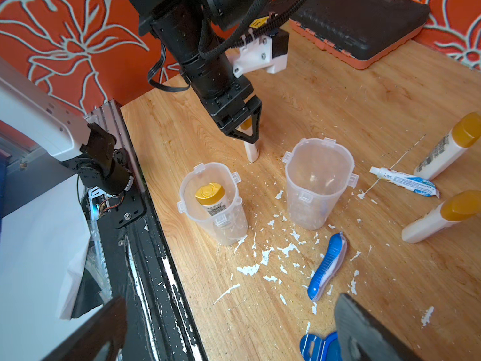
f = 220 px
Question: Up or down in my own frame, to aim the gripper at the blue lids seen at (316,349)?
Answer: For pointing at the blue lids seen at (316,349), the required vertical shift in the gripper's frame is down.

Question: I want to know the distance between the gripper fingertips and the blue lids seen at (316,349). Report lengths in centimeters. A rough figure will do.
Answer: Estimated at 28 centimeters.

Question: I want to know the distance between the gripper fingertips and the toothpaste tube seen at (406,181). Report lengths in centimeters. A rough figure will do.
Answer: Estimated at 40 centimeters.

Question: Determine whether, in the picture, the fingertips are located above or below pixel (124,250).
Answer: In the picture, the fingertips are below pixel (124,250).

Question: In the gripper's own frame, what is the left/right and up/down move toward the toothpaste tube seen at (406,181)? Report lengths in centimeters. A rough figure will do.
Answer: You'd move 29 centimeters to the right and 7 centimeters down.

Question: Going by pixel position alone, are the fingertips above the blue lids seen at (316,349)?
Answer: Yes.

